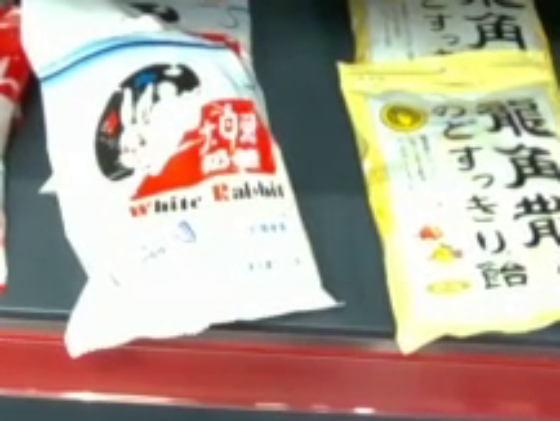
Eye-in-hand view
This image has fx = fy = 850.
Query: Depth to the spot at pixel 501,321, please. Roughly is fine.
Result: The spot at pixel 501,321 sits 402 millimetres from the camera.
Query: Do you have the snack bags in sight? Return a boolean.
Result: true
